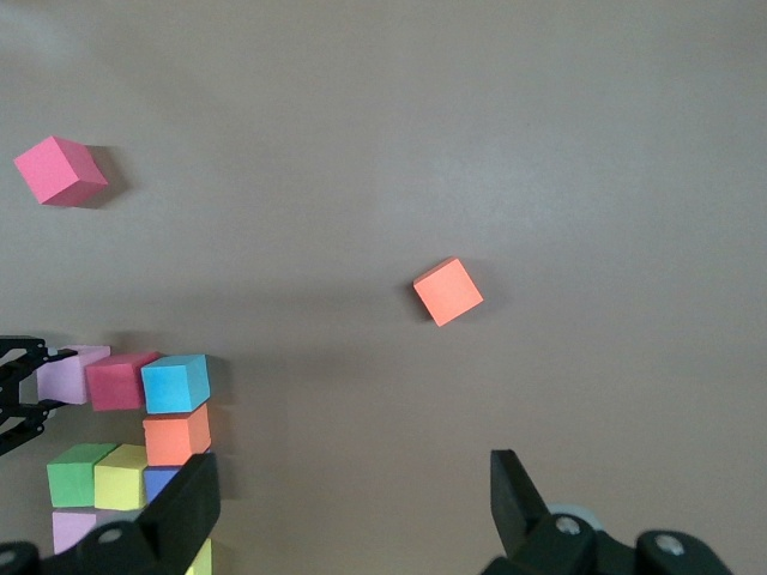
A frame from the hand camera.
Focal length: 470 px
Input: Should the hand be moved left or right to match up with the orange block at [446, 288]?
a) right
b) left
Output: a
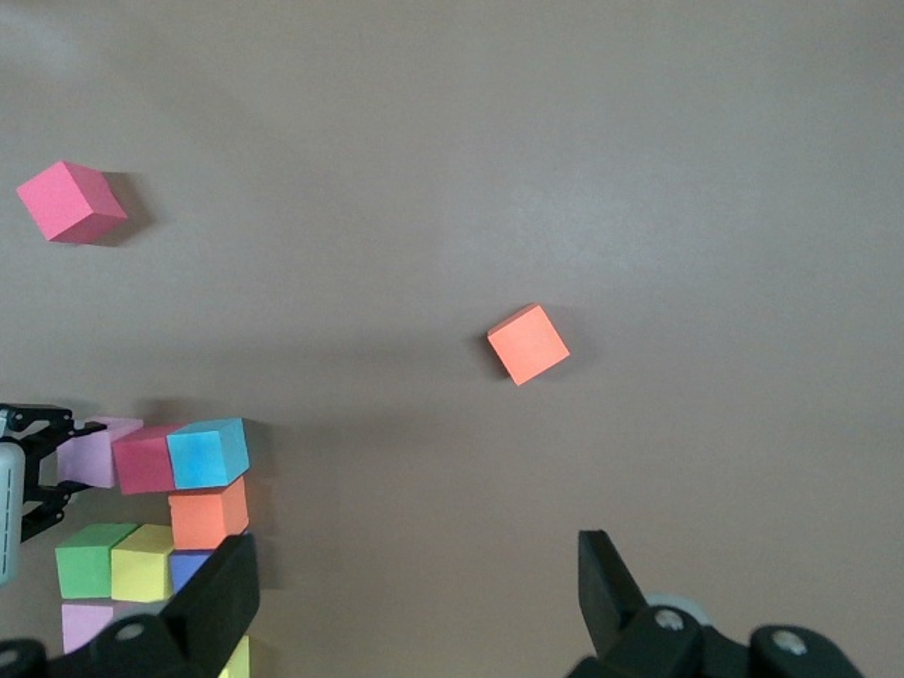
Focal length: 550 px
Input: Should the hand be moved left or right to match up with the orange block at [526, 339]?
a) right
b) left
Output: a
